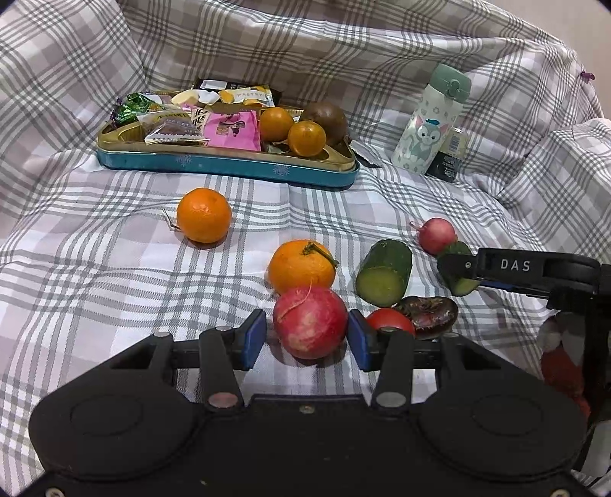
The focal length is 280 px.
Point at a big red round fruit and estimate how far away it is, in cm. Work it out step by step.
Pixel: (310, 329)
Opposite edges: (305, 286), (317, 359)
Apparent size = √((317 - 305)² + (359 - 286)²) = 74 px
Real size ≈ 3.9 cm
Depth = focal length · real size / apparent size = 280 · 3.9 / 74 = 14.8 cm
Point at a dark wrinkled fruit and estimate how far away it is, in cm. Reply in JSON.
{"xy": [428, 312], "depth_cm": 17.2}
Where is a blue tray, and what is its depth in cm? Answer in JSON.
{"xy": [229, 164], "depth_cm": 26.2}
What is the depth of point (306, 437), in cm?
4.9
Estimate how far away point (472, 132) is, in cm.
41.9
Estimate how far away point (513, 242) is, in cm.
30.4
